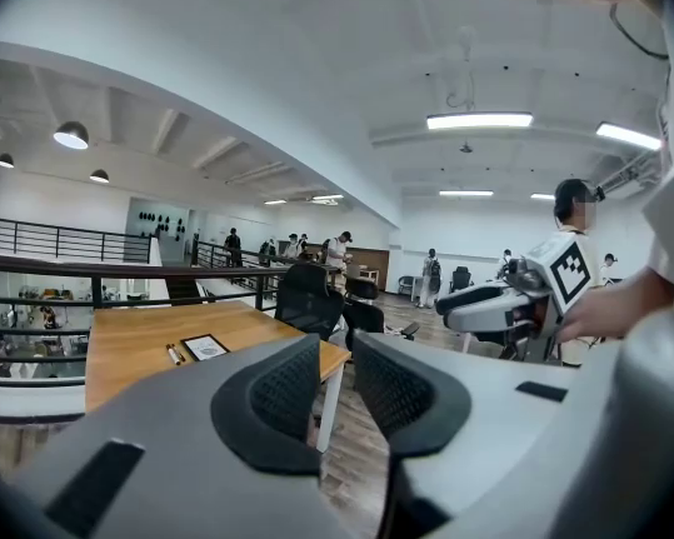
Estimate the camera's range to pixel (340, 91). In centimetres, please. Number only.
208.4
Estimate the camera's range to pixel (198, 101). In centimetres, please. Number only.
83.2
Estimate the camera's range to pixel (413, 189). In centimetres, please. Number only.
513.0
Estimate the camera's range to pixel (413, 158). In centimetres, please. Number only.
361.8
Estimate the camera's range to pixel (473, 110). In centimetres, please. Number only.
145.2
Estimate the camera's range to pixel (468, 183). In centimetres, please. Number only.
414.0
